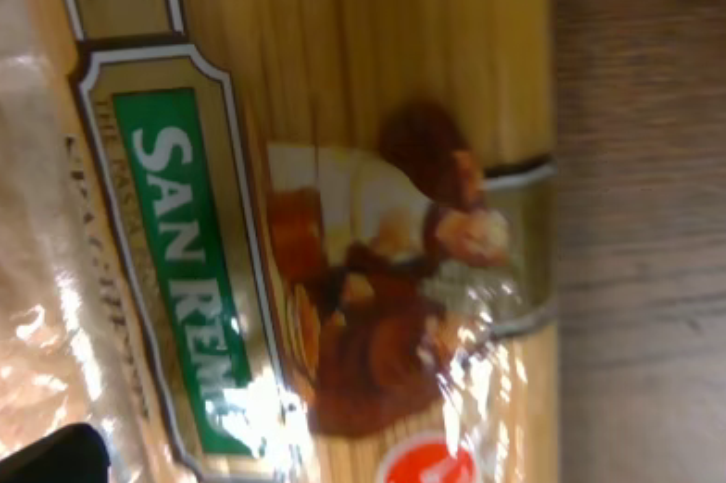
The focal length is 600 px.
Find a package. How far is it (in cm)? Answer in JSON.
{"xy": [300, 50], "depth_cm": 8.8}
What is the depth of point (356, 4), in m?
0.087
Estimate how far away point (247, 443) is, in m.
0.111
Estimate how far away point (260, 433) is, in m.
0.110
